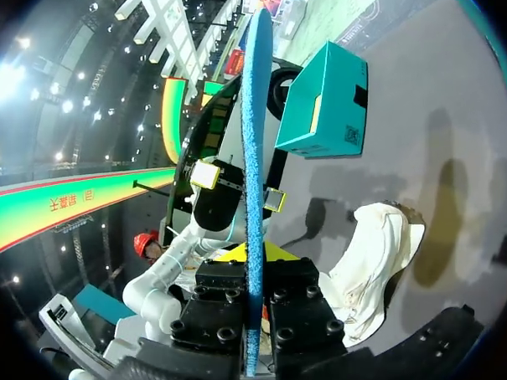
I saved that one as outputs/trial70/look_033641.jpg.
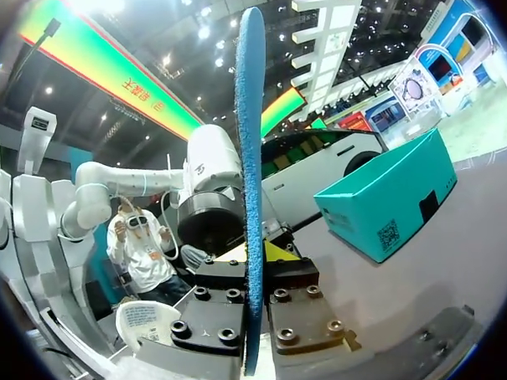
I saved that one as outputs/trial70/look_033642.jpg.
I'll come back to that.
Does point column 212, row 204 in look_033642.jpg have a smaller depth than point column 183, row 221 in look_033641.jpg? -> Yes.
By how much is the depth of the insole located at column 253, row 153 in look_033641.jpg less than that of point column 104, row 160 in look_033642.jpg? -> 4.63 metres.
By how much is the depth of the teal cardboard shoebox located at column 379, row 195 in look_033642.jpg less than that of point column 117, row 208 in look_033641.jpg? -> 5.03 metres.
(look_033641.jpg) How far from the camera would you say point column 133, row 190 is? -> Approximately 5.67 metres.
